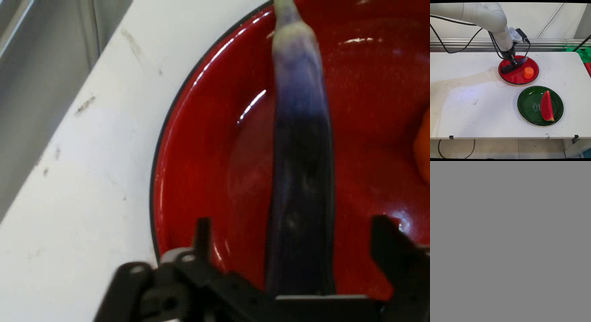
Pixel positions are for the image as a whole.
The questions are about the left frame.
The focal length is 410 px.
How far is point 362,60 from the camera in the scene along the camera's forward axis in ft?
0.81

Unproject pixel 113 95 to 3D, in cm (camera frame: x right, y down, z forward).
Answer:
(-7.2, -4.7, 28.8)

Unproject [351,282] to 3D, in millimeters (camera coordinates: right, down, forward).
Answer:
(80, 72, 241)

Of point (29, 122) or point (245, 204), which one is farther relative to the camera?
point (29, 122)

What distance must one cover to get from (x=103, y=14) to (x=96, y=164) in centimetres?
35.2

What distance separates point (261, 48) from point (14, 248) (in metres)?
0.22

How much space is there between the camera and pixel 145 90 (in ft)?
0.93

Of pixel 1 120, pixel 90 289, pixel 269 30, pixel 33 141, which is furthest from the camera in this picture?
pixel 33 141

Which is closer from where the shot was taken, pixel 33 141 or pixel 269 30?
pixel 269 30

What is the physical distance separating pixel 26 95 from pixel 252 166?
36.6 cm

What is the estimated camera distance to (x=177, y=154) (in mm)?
252

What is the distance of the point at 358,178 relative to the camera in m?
0.24

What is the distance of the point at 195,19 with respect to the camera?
27.9cm

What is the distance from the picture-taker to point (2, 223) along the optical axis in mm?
301

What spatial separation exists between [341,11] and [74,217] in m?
0.22

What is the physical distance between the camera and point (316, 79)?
224 millimetres

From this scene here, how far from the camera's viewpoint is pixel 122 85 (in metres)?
0.29
